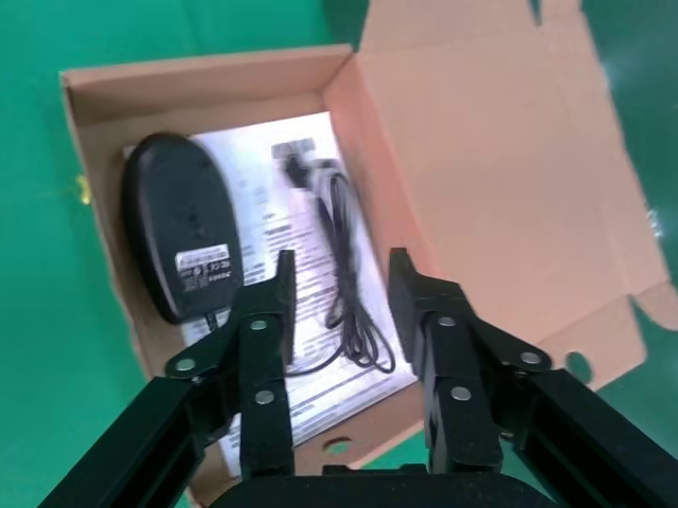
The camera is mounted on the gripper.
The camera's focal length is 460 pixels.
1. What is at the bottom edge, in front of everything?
A black robotic gripper
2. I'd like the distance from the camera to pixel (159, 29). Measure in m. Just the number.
0.29
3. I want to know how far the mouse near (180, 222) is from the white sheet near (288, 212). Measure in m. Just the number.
0.08
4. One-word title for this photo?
Unboxing
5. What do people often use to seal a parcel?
Packing tape
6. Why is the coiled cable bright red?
The coiled cable isn't red; it's dark, black or grey.
